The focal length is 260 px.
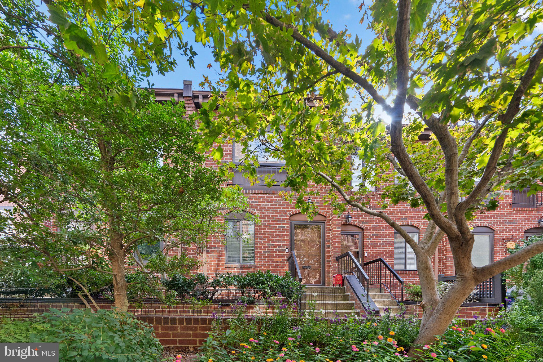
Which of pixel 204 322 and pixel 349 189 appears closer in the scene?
pixel 204 322

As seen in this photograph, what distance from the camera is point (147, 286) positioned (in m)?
4.37

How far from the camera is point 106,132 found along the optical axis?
11.5 ft

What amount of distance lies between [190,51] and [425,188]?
11.0 feet

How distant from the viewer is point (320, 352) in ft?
12.8

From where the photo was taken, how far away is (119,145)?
12.1 ft

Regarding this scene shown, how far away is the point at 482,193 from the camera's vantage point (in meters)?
3.78

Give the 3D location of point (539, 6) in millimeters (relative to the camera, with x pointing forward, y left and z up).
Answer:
(2617, -2728, 1776)

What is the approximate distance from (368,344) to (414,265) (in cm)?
791

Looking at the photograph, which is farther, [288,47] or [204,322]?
[204,322]

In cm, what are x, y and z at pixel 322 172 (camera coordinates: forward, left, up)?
(615, -123, 20)

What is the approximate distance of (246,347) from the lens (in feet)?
11.6

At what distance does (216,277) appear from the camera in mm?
7797

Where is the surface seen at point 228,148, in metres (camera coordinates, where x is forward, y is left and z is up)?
(9.53, 1.60, 1.22)

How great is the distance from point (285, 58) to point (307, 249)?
323 inches

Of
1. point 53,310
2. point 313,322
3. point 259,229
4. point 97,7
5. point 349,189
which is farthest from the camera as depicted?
point 259,229

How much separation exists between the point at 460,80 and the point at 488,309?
312 inches

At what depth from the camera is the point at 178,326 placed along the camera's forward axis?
5113 millimetres

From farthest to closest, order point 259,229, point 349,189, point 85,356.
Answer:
point 259,229, point 349,189, point 85,356

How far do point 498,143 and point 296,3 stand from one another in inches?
103

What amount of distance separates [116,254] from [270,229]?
587 cm

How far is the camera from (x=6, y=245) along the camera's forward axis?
3020mm

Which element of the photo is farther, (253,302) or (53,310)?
(253,302)
